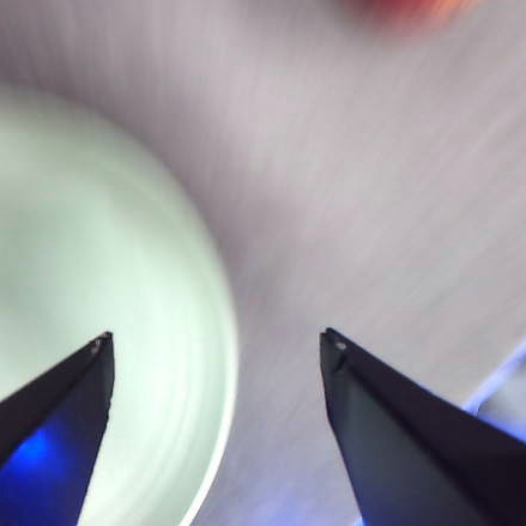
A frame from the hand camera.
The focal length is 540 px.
> Tell the distance of the fingers tips to the green plate near (2, 229). Tell me briefly.
It measures 13.4 centimeters.
